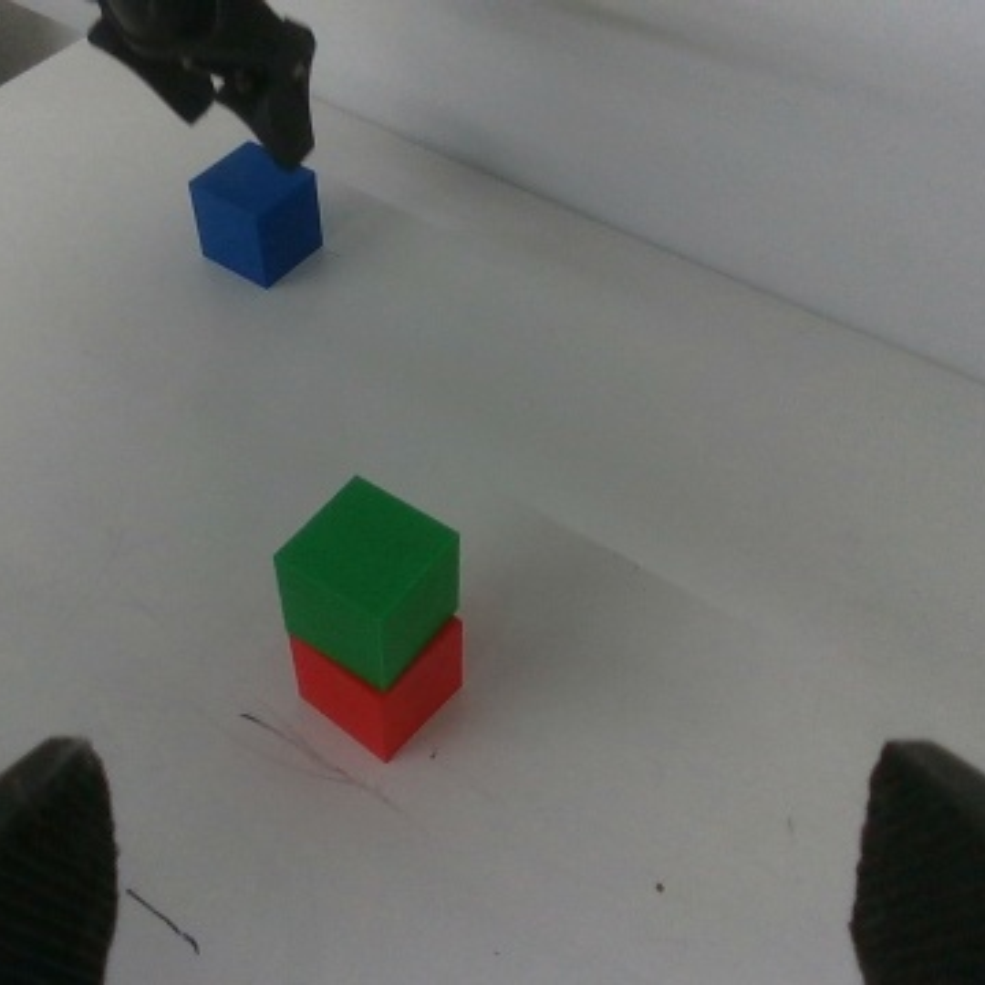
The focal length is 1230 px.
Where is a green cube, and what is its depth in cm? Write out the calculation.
Pixel: (368, 559)
Opposite edges: (295, 534), (441, 626)
Span in pixels = √((441 - 295)² + (626 - 534)²) = 173 px
True span ≈ 6.8 cm
Depth = focal length × true span / span in pixels = 1230 × 6.8 / 173 = 48.3 cm
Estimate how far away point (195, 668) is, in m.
0.539
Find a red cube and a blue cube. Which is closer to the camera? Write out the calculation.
Red cube: at (381, 715), depth ≈ 48.6 cm
Blue cube: at (258, 222), depth ≈ 66.1 cm
Depths: 48.6 < 66.1
Closer to the camera: red cube
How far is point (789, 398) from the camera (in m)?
0.645
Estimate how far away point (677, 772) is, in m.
0.505
